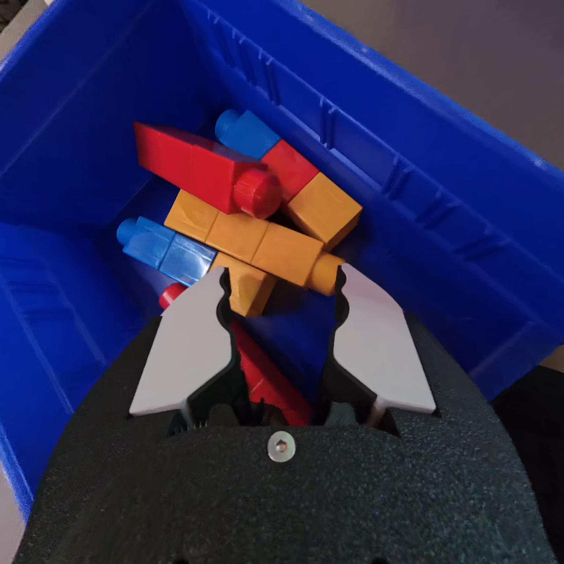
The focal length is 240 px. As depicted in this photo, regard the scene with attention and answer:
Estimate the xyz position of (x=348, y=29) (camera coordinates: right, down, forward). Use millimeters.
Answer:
(56, -214, 201)

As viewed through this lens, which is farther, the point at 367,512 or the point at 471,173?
the point at 471,173

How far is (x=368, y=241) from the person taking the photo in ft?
0.567

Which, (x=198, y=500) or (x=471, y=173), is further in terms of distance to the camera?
(x=471, y=173)

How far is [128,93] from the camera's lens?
16.6cm

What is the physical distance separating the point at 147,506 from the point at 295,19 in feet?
0.517

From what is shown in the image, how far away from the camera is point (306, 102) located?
124 millimetres

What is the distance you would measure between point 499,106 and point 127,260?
319mm

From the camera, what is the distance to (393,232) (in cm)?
14.6

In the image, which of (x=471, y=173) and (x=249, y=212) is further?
(x=249, y=212)

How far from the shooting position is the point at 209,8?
13.2cm

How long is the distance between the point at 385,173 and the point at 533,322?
0.314 feet

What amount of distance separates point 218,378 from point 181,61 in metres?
0.223

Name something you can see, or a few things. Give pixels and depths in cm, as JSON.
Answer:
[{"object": "blue bin", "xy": [91, 152], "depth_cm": 17.8}, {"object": "all-orange tower", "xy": [253, 241], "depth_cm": 15.7}]

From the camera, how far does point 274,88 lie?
0.136 meters

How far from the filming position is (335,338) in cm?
8.0

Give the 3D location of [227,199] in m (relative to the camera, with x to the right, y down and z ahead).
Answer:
(-0.034, -0.051, 0.146)

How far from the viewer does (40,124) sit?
0.151m
